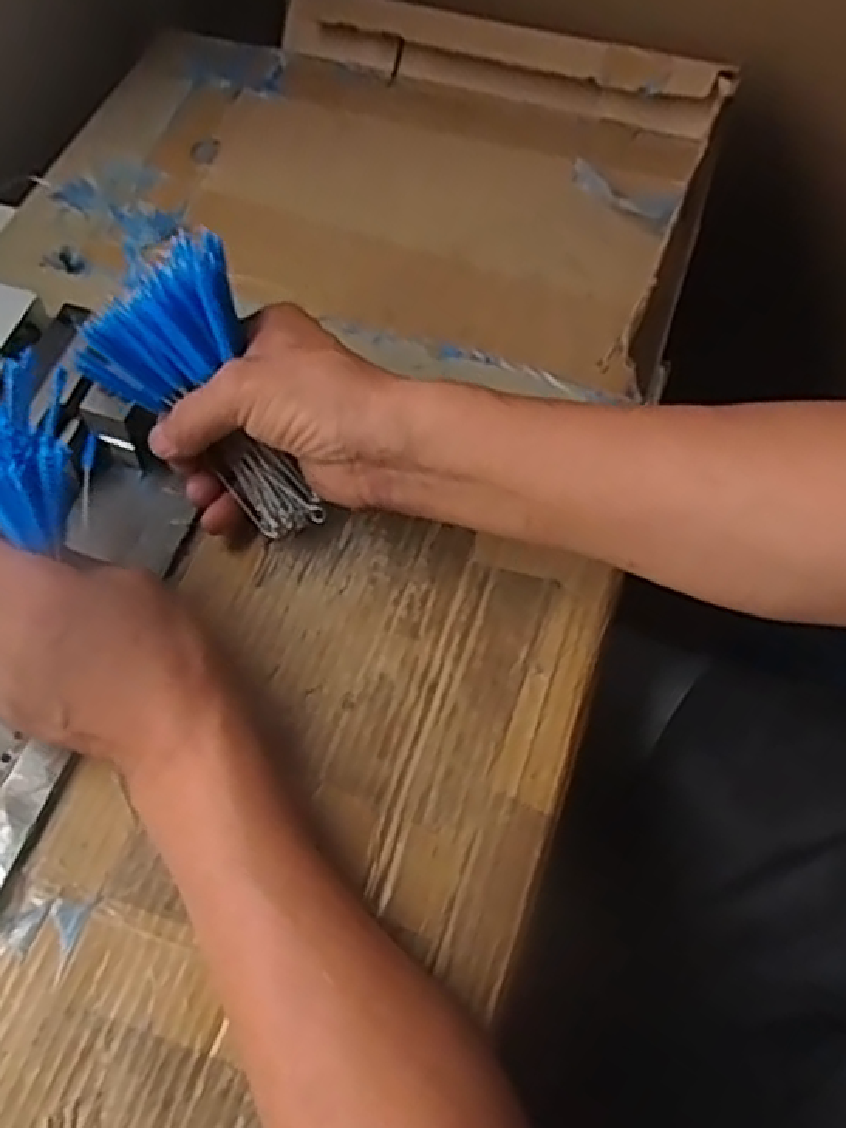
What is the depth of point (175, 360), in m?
0.41
